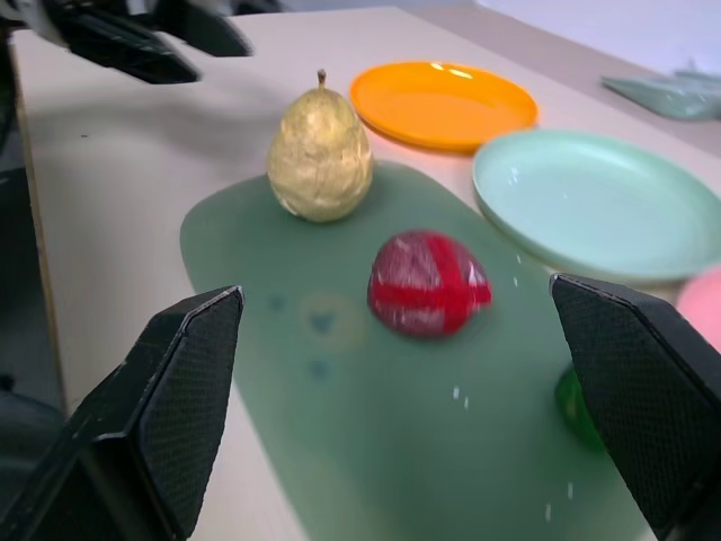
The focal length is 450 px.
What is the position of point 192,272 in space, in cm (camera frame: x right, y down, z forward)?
(-10.3, 0.1, 28.1)

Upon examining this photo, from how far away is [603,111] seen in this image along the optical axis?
499 mm

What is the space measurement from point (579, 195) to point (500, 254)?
0.373 feet

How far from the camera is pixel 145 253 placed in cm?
29.2

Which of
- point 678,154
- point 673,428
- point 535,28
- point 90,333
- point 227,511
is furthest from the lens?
point 535,28

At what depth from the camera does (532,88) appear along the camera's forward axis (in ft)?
1.762

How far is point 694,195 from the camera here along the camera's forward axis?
339 millimetres

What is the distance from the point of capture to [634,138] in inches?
17.86

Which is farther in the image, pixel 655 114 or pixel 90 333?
pixel 655 114

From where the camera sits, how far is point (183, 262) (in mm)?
288

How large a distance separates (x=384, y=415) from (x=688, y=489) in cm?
16.4

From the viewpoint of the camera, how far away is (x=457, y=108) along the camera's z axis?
475mm

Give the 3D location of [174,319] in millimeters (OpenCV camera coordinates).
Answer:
(-30, 8, 74)

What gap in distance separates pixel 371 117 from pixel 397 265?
24.6 cm

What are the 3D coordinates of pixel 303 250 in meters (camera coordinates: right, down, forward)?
(-0.034, -0.013, 0.299)

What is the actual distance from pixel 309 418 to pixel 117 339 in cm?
11.6

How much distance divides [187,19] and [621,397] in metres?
0.330

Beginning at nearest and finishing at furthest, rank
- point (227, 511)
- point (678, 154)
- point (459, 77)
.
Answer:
point (227, 511) < point (678, 154) < point (459, 77)

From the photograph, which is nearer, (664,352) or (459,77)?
(664,352)

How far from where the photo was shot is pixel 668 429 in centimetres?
6.5

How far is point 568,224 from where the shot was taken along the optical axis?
1.096 feet

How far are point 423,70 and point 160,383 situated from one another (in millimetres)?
536

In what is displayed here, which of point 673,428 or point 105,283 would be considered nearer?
point 673,428
